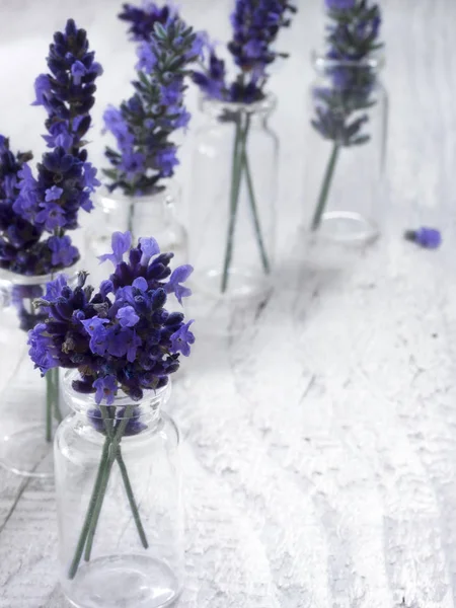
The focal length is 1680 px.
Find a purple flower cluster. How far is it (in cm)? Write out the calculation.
Location: (152, 110)
Edge pixels: (128, 194), (178, 17)
Apparent size = sqrt((178 - 128)^2 + (194 - 17)^2) = 184 px
Actual size: about 5.9 cm
Depth = focal length * actual size / apparent size = 1680 * 5.9 / 184 = 53.9 cm
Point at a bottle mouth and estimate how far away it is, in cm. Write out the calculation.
Location: (118, 403)
Edge pixels: (63, 394), (162, 405)
Apparent size = sqrt((162 - 63)^2 + (405 - 394)^2) = 100 px
Actual size: about 2.7 cm
Depth = focal length * actual size / apparent size = 1680 * 2.7 / 100 = 45.4 cm
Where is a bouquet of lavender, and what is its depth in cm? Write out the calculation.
Location: (114, 351)
Edge pixels: (74, 576), (129, 235)
Apparent size = sqrt((129 - 74)^2 + (576 - 235)^2) = 345 px
Actual size: about 8.8 cm
Depth = focal length * actual size / apparent size = 1680 * 8.8 / 345 = 42.9 cm
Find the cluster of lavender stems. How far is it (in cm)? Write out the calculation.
Location: (235, 196)
Edge pixels: (225, 291), (241, 112)
Apparent size = sqrt((241 - 225)^2 + (291 - 112)^2) = 180 px
Actual size: about 6.6 cm
Depth = focal length * actual size / apparent size = 1680 * 6.6 / 180 = 61.6 cm
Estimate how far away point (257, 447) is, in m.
0.533
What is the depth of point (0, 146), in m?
0.483
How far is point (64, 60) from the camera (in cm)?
47.9
